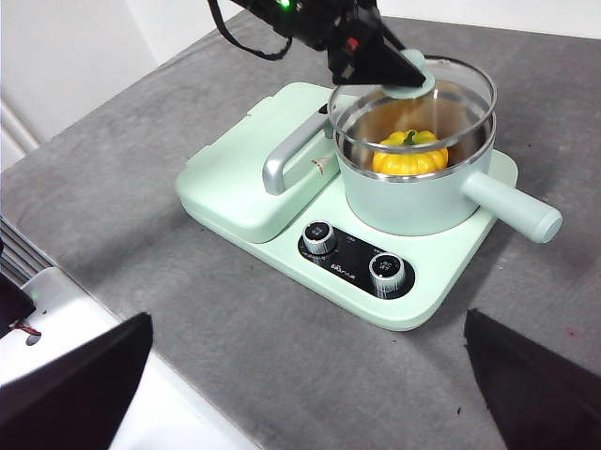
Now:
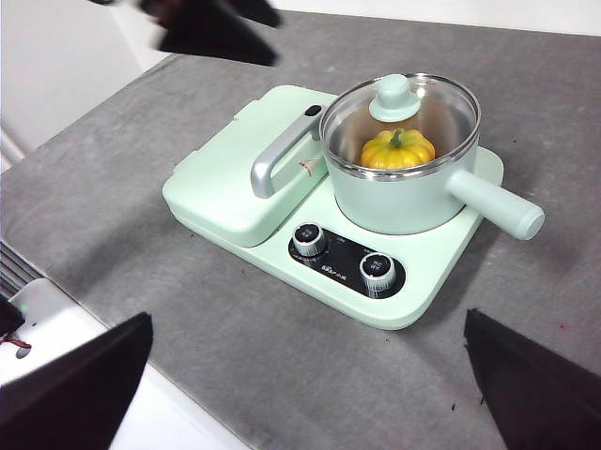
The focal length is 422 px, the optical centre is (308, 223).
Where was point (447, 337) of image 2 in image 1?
[454, 341]
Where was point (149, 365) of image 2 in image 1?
[157, 357]
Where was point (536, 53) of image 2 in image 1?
[554, 57]
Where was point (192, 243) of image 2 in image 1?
[202, 237]
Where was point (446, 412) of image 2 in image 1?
[451, 415]
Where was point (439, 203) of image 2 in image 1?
[453, 204]
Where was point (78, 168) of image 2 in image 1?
[91, 159]
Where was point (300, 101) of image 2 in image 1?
[314, 99]
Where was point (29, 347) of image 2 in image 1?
[39, 334]
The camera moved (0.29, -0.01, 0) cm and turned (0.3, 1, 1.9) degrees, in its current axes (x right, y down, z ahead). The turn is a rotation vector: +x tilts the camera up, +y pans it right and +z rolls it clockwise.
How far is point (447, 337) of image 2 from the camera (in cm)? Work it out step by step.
Same point in image 1: (454, 341)
Lens distortion: small
Without the rotation = (454, 341) rotated by (-0.3, -1, -1.9) degrees = (450, 338)
Disparity in x = 450 - 447 = 3 px, too small to triangulate
Estimated depth: about 41.7 cm
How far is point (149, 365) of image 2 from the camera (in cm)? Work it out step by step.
Same point in image 1: (157, 357)
Lens distortion: small
Without the rotation = (157, 357) rotated by (-0.3, -1, -1.9) degrees = (153, 365)
Disparity in x = 153 - 149 = 4 px, too small to triangulate
Estimated depth: about 47.1 cm
